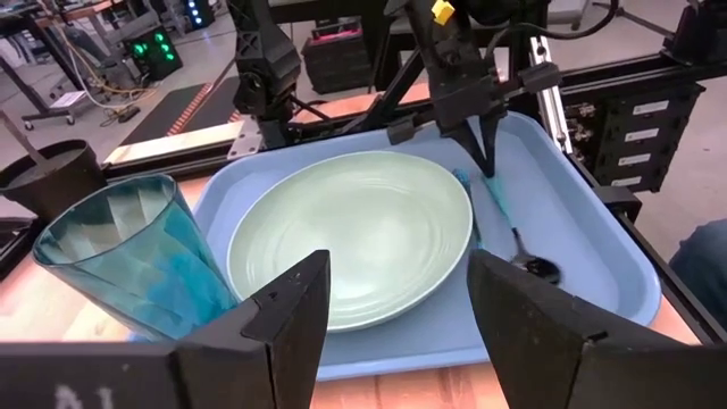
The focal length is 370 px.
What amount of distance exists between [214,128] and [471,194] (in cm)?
51.0

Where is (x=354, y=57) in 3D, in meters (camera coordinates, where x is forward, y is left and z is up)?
(2.694, 0.083, 1.108)

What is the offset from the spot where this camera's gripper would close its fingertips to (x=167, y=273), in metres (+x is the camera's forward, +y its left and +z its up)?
(0.134, 0.142, -0.024)

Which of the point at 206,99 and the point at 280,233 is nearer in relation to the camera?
the point at 280,233

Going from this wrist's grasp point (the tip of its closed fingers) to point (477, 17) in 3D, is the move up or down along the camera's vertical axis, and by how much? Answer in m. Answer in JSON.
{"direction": "up", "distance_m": 0.201}

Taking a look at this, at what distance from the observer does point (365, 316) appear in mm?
298

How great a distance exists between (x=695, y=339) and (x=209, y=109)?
3542mm

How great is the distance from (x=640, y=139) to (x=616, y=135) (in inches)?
1.56

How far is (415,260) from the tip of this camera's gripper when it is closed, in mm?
244

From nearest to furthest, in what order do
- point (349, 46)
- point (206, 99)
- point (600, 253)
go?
point (600, 253)
point (349, 46)
point (206, 99)

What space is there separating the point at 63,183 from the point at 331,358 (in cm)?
44.7

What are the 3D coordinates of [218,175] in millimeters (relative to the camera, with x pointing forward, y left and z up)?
(515, 207, 46)

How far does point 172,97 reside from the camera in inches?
147.07

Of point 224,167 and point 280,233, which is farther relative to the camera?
point 224,167

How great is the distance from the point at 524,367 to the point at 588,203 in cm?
31.9

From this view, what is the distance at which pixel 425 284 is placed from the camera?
30.7cm

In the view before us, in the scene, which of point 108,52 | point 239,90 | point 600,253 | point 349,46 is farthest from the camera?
point 108,52

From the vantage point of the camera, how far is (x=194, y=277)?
0.264 metres

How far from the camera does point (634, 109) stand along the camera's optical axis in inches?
20.05

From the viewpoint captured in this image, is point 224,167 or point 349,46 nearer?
point 224,167

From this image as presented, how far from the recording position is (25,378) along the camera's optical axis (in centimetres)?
3.6

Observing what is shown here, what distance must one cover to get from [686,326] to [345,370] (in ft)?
0.816

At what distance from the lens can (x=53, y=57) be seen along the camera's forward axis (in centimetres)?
396.9

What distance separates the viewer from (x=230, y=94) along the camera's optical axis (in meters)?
3.420

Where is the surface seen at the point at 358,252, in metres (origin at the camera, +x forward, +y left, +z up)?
(0.377, 0.008, -0.045)

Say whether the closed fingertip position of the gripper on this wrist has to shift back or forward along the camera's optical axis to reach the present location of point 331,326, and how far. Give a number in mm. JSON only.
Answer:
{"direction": "forward", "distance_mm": 176}

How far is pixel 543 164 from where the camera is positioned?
1.367ft
